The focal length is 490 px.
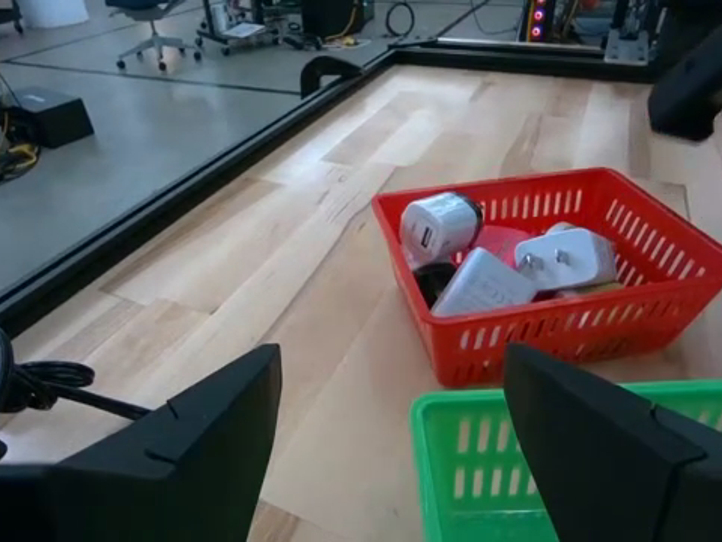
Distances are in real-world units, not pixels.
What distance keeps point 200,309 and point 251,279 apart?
0.039 metres

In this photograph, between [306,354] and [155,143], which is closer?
[306,354]

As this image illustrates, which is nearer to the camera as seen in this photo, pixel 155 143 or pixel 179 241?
pixel 179 241

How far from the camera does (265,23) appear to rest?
4260 mm

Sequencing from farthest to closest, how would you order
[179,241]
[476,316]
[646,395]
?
1. [179,241]
2. [476,316]
3. [646,395]

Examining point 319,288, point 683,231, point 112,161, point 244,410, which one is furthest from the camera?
point 112,161

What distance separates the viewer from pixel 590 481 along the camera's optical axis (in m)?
0.075

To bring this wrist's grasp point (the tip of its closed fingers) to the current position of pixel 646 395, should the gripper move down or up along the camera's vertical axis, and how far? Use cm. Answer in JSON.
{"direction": "down", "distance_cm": 2.3}

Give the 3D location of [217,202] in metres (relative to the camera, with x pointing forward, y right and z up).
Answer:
(0.401, -0.119, 0.057)

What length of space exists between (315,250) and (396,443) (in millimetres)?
161

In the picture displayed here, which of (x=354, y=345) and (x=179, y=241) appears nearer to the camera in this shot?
(x=354, y=345)

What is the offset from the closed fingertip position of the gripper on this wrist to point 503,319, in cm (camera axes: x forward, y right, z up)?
(9.7, 5.2, -0.1)

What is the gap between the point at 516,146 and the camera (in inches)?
18.62

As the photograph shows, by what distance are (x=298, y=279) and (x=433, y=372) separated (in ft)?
0.388

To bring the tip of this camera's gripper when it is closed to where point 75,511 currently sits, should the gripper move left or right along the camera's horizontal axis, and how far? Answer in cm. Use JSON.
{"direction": "left", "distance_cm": 3.1}

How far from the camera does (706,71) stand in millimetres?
217

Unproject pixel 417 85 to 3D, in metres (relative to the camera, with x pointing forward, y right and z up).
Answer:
(0.639, 0.073, 0.243)

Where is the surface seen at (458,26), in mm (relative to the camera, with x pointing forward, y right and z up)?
(4490, 889, 2246)

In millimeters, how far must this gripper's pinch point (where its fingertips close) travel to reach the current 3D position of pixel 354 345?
163

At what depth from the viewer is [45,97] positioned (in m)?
2.704

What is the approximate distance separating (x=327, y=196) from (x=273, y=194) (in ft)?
0.152

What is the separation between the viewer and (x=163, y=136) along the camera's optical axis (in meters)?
2.648

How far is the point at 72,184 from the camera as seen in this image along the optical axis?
2242 millimetres

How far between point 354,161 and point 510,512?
1.101ft

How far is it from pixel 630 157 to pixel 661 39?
0.258m

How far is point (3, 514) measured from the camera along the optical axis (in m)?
0.034

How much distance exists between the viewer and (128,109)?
302.2 centimetres
